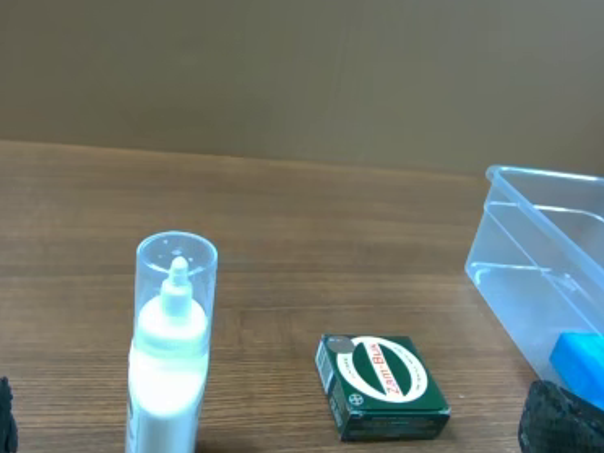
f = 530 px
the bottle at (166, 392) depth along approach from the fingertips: 65 mm.
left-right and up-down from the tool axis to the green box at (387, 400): Right: 67 mm, down: 152 mm.
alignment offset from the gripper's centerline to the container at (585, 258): Right: 198 mm, down: 95 mm.
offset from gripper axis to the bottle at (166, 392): Left: 35 mm, down: 59 mm.
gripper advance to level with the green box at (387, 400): 154 mm.
